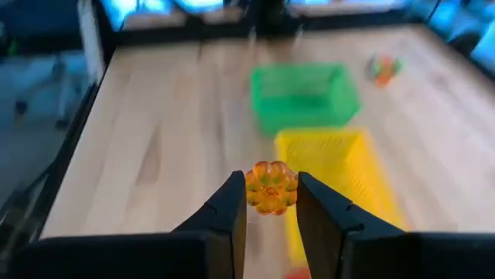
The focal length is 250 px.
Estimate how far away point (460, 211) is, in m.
0.312
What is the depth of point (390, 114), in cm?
42.5
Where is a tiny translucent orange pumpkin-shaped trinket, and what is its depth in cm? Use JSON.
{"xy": [271, 179], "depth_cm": 9.5}
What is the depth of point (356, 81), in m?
0.482
